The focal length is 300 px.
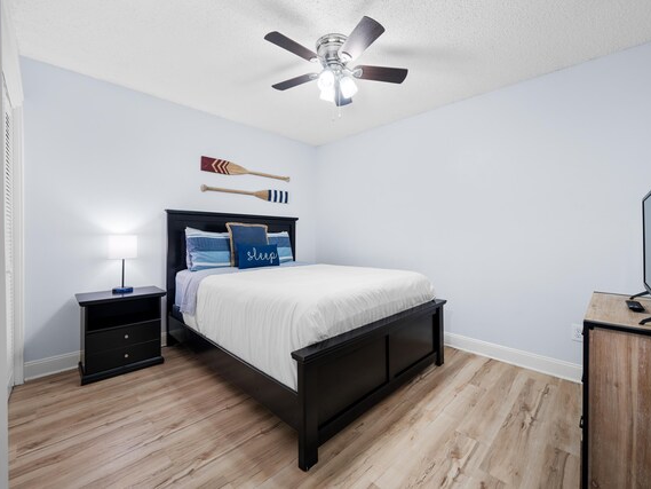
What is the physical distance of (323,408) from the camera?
1682 millimetres

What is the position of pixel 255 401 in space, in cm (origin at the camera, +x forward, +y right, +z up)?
(217, -50, -112)

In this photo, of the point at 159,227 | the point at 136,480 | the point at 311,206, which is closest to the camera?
the point at 136,480

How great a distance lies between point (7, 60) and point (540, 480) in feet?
13.1

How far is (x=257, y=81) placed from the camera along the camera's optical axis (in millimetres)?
2809

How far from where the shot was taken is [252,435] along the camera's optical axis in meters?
1.82

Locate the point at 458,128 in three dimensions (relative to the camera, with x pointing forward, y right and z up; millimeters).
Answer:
(3091, 1385, 1203)

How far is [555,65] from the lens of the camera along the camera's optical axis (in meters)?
2.41

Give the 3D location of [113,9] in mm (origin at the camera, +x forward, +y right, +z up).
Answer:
(1956, -1337, 1487)

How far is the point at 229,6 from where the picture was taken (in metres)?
1.88

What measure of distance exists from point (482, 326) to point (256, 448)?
2314 mm

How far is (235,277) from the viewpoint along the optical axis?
2.61 metres

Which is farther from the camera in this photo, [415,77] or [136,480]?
[415,77]

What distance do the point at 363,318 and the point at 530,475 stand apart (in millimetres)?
1141

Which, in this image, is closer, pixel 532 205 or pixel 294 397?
pixel 294 397

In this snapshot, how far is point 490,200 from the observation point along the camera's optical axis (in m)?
2.86

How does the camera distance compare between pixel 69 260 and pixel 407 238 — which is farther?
pixel 407 238

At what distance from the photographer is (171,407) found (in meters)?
2.13

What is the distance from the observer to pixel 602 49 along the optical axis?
2.19 meters

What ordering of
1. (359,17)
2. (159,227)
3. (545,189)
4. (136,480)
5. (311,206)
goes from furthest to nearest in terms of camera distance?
(311,206) > (159,227) > (545,189) > (359,17) > (136,480)

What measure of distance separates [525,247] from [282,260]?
2616 mm

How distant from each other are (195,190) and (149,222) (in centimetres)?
60

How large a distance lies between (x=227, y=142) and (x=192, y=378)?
264 cm
